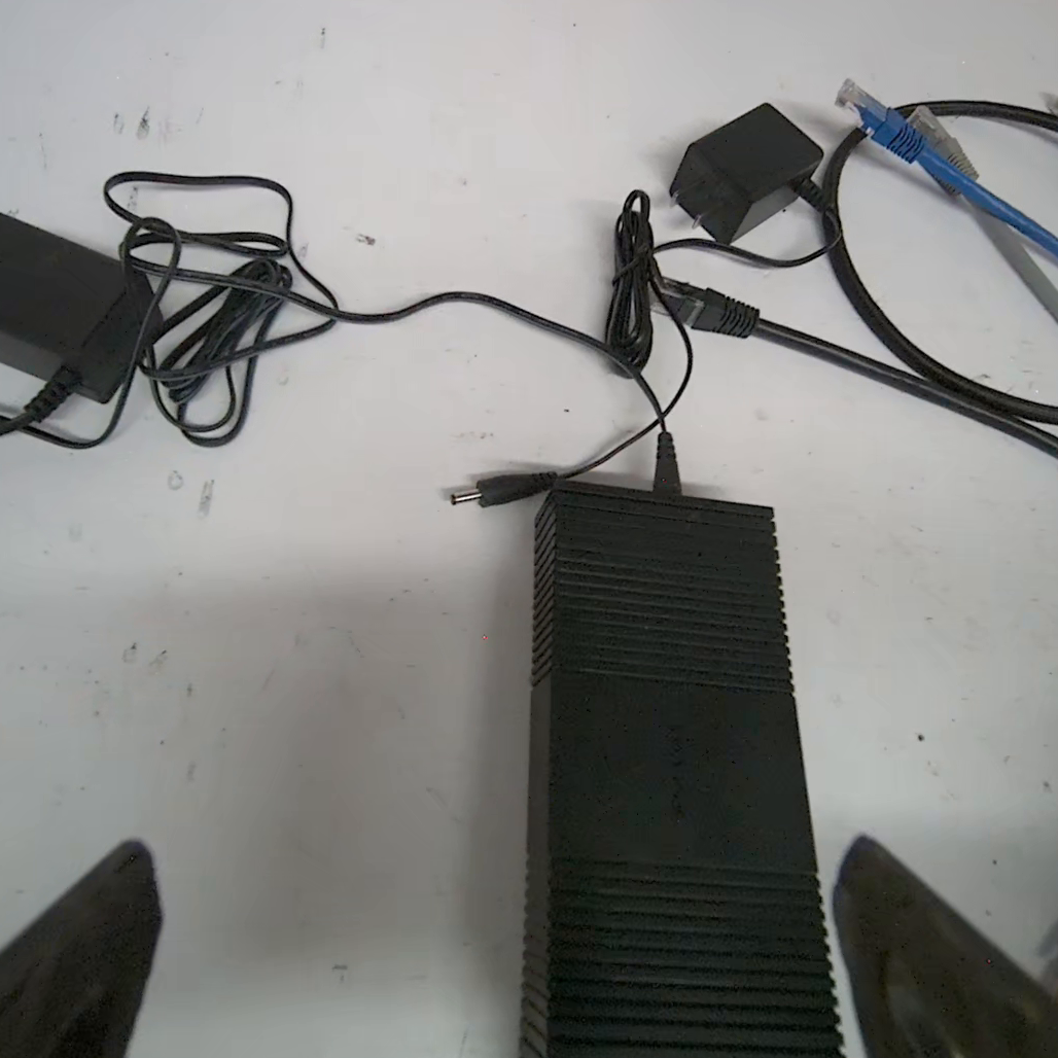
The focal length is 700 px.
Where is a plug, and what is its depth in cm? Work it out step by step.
Position in the image: (33, 297)
Edge pixels: (8, 364), (59, 237)
Size in the image = √((59 - 8)² + (364 - 237)²) = 137 px
True size ≈ 3.9 cm
Depth = focal length × true size / size in the image = 700 × 3.9 / 137 = 19.9 cm
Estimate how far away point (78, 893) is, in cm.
8.1
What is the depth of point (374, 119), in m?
0.288
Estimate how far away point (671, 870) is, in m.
0.158
